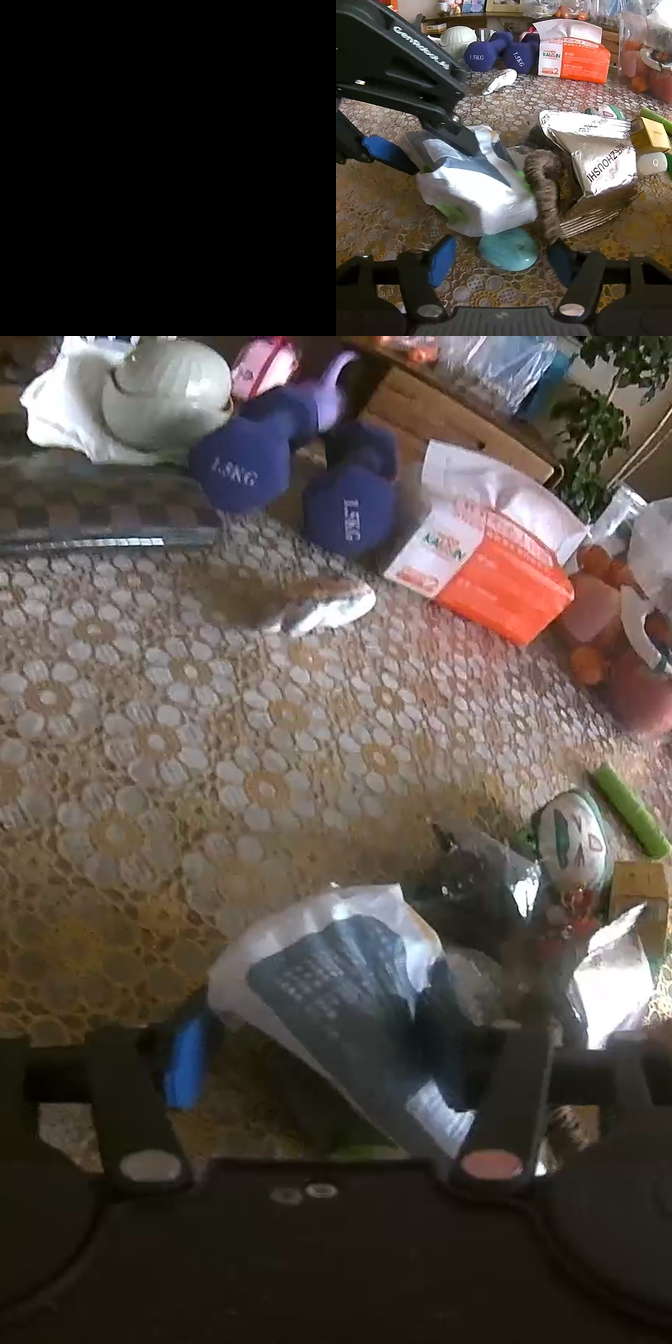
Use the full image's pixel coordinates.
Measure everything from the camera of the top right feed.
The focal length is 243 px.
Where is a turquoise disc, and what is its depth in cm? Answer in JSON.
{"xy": [509, 254], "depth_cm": 14.9}
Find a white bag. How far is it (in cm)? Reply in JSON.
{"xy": [477, 186], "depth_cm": 13.8}
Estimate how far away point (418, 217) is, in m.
0.192
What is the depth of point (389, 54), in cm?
8.8
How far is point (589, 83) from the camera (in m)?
0.401
